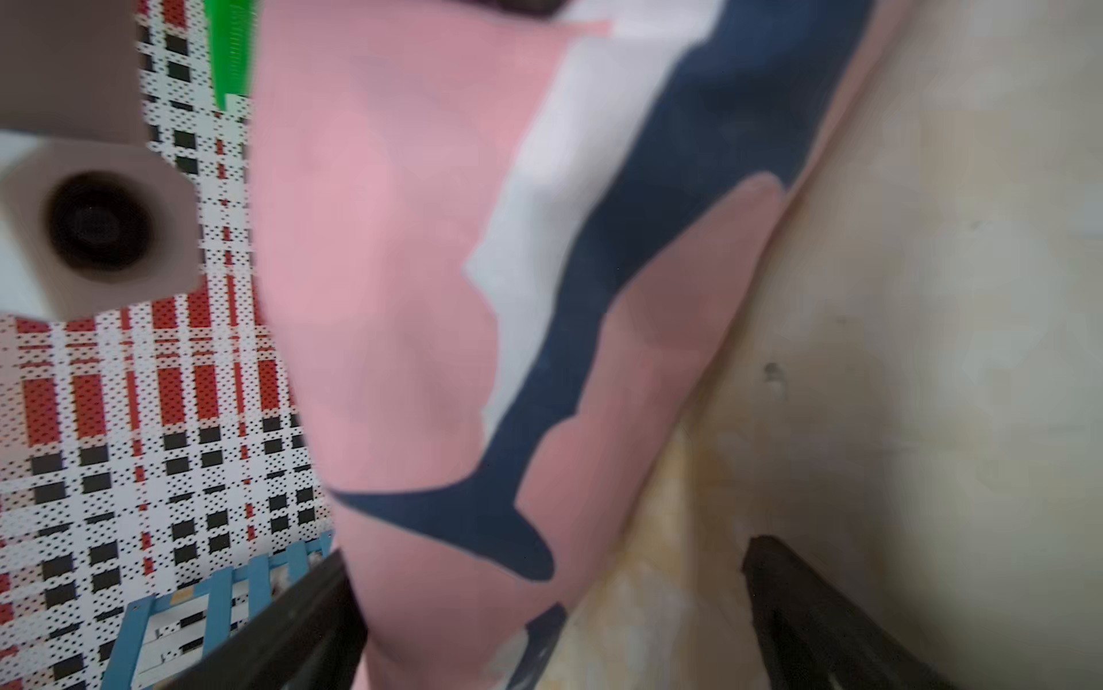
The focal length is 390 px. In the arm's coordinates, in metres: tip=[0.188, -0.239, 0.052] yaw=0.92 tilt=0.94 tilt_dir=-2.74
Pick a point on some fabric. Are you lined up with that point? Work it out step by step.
Fabric: pixel (523, 188)
Going straight down, the gripper lands at: (665, 502)
Offset right in the image ≈ 0.030 m (measured parallel to the ground, though from here the point appears left of the landing spot)
Offset up in the image ≈ 0.072 m
Image right, in the arm's axes = (cos(yaw), sin(yaw)) = (cos(0.92), sin(0.92)) = (0.606, 0.796)
Image up, in the arm's axes = (-sin(yaw), cos(yaw)) = (-0.796, 0.606)
Move = offset right × image right + offset up × image up = 0.030 × (0.606, 0.796) + 0.072 × (-0.796, 0.606) = (-0.039, 0.068) m
Target = tip + move = (0.188, -0.239) + (-0.039, 0.068) = (0.149, -0.171) m
Distance to move = √((-0.039)² + 0.068²) = 0.078 m
Lined up (within 0.02 m)? 0.078 ≥ 0.02, so no
